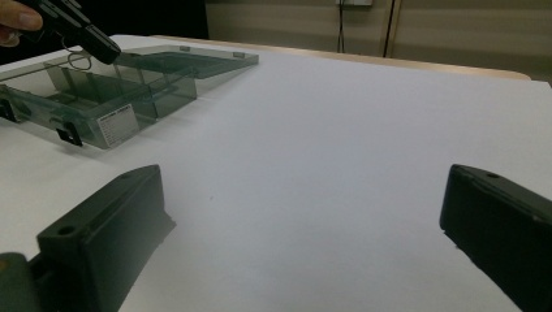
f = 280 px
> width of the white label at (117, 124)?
~31 mm
